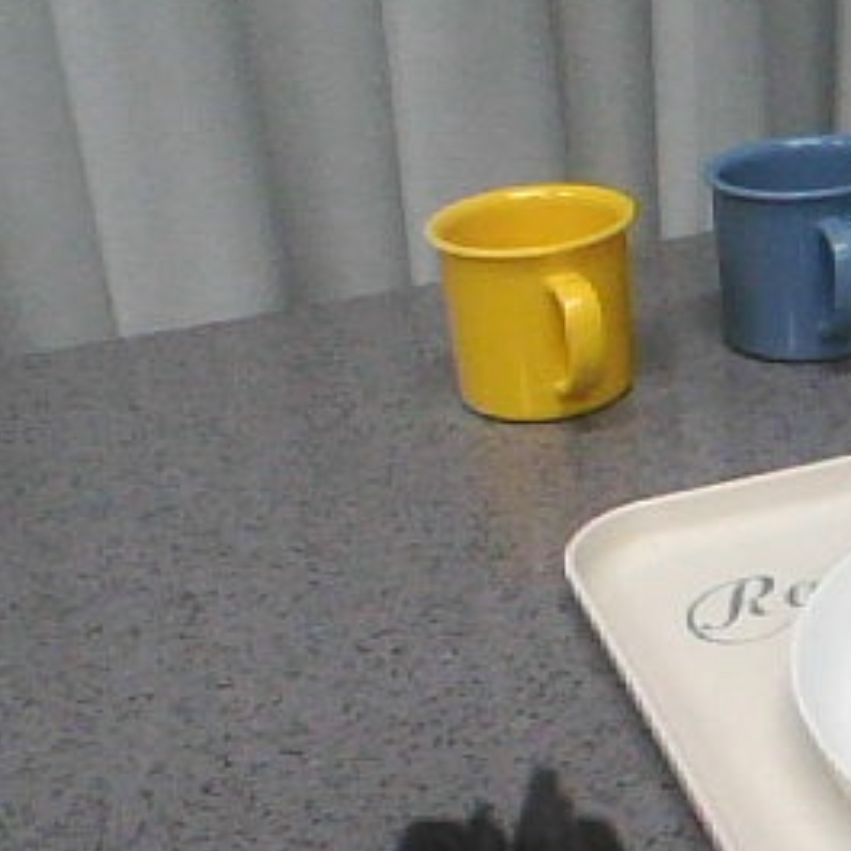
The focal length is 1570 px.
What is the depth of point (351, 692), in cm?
44.1
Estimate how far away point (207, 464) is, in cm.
59.2
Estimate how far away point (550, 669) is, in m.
0.441
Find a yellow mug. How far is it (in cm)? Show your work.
Location: (508, 258)
Endpoints: (447, 301), (631, 301)
Size in the image = 631 - 447 = 184 px
True size ~ 6.8 cm
Depth = focal length * true size / size in the image = 1570 * 6.8 / 184 = 58.0 cm
